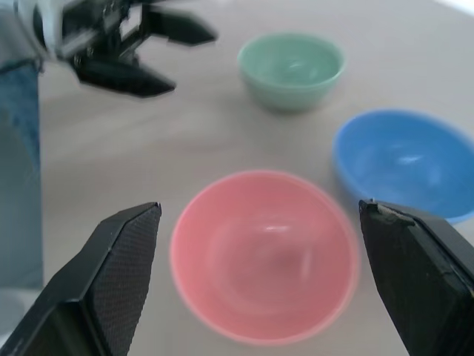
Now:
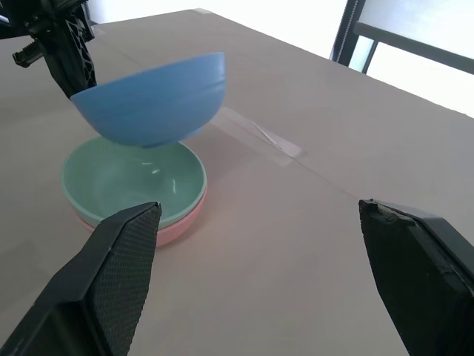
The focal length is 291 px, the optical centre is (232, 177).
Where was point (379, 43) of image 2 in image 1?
out of view
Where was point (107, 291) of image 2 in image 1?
on the gripper
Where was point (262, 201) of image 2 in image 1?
hidden
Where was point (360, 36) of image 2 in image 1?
out of view
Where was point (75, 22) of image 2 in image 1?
moved
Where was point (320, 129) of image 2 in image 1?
out of view
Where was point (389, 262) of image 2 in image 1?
on the gripper
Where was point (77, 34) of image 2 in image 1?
moved
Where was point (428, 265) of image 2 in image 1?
on the gripper
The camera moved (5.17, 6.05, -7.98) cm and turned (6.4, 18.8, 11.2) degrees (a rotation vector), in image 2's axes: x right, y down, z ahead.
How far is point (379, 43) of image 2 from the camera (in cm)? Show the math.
In image 1: out of view, so can't triangulate
Estimated depth ≈ 87.7 cm
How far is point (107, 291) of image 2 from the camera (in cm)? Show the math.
In image 1: it moves with the camera, so can't triangulate
Estimated depth ≈ 6.2 cm
